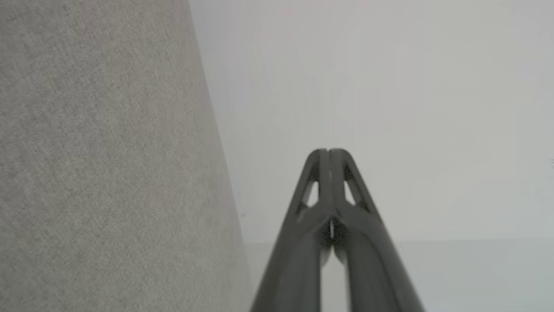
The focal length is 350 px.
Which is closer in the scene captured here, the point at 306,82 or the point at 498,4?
the point at 498,4

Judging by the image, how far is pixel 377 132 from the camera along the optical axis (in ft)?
2.148

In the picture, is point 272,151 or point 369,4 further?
point 272,151

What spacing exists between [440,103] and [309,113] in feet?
0.787

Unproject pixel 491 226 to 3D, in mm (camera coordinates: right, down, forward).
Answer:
(477, 160, 750)

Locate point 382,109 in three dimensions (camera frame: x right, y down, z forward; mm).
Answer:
(193, -83, 619)

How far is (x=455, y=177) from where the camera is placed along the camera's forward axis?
2.249ft

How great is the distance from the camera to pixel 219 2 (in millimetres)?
547

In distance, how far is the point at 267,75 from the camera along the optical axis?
2.031ft

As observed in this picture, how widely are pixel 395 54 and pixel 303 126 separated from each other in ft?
0.722

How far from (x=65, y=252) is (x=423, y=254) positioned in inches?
32.64

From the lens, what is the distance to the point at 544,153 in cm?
60.5

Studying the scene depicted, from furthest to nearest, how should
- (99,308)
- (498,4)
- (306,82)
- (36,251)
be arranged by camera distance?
1. (306,82)
2. (498,4)
3. (99,308)
4. (36,251)

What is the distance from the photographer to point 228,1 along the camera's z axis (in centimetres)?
54.3

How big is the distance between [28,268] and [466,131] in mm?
637

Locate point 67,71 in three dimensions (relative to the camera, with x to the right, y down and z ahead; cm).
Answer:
(-10.9, -4.5, 19.6)

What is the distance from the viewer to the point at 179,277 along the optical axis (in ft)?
1.089

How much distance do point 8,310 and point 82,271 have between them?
43mm

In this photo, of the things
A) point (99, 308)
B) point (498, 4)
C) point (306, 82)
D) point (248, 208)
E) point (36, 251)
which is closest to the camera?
point (36, 251)

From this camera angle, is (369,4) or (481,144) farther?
(481,144)

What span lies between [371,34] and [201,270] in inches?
16.10

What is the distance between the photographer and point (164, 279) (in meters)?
0.307

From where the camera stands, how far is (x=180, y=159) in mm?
331
